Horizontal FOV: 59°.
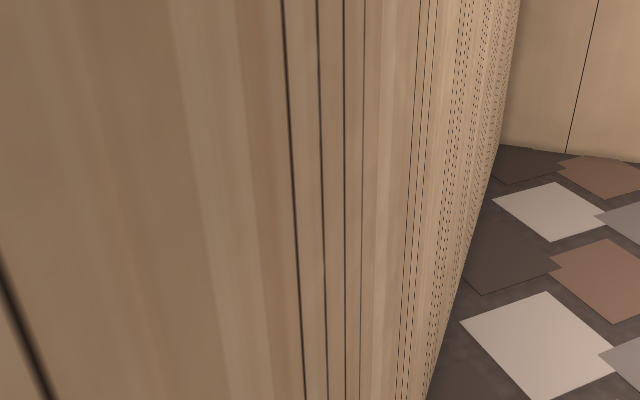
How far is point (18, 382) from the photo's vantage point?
160 mm

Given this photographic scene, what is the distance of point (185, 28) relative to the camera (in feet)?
0.674

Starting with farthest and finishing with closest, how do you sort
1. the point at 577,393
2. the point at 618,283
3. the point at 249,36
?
the point at 618,283 > the point at 577,393 > the point at 249,36

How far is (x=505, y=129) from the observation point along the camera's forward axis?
2.407 metres

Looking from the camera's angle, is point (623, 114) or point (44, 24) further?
point (623, 114)

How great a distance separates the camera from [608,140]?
2271mm

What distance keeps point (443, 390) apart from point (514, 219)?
2.706ft

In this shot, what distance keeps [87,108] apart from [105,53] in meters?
0.018

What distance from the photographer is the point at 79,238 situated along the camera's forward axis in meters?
0.173

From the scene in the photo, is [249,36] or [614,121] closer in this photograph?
[249,36]

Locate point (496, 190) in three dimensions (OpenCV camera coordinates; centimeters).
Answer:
(66.5, -3.6, 211.5)

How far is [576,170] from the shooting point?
7.289 feet

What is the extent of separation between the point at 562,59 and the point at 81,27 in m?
2.320

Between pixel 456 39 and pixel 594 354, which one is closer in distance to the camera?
pixel 456 39

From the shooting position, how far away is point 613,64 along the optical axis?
6.984 ft

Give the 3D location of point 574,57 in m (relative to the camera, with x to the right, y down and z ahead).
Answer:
(0.983, -0.550, 2.167)

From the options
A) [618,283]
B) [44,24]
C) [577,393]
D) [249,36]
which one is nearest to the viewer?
[44,24]

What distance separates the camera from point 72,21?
0.514 feet

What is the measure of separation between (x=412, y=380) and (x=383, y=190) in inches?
23.06

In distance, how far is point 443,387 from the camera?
132.6 cm

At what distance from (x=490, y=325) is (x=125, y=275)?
1435 mm

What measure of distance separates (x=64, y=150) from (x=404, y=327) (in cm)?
71.4

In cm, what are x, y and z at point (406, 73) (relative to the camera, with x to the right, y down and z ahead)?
(8.5, -12.4, 55.2)
